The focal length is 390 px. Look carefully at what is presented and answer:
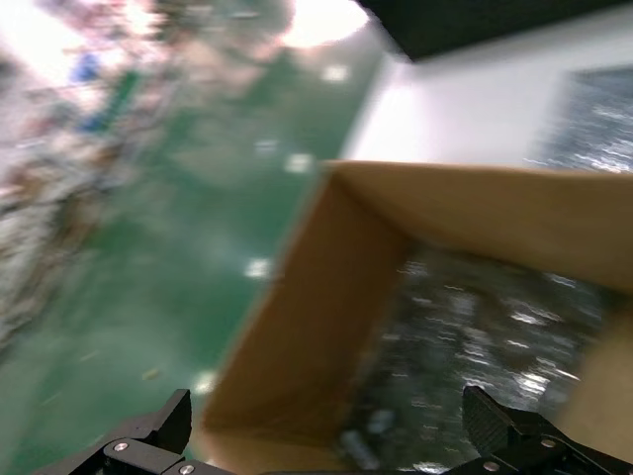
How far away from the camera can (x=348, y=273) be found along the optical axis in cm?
36.4

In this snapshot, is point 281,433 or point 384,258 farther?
point 384,258

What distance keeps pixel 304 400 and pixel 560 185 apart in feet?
0.906

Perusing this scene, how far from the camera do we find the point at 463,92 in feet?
1.561

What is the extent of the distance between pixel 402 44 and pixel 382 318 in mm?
386

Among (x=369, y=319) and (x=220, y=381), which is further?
(x=369, y=319)

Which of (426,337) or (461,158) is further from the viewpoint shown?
(461,158)

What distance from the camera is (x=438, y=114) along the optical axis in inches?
19.29

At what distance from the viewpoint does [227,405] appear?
312mm

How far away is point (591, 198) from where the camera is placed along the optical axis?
0.613 ft

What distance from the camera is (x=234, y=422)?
1.046ft

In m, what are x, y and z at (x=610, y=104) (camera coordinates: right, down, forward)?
(0.247, -0.109, 0.320)

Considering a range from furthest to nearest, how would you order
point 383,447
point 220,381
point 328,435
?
point 328,435 → point 383,447 → point 220,381

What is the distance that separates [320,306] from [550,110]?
296 mm

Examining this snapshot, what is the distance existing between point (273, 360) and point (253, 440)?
6.7 cm

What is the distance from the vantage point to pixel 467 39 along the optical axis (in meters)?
0.488

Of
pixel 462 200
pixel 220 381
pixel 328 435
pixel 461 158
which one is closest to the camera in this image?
pixel 462 200

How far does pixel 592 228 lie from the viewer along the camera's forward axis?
213 mm

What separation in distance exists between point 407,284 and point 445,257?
0.047 metres

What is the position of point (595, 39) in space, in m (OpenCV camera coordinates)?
(0.279, -0.195, 0.380)

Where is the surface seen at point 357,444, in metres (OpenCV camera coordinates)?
(0.040, 0.193, 0.356)

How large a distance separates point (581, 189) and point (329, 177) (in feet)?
0.614

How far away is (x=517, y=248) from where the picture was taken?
0.294 m
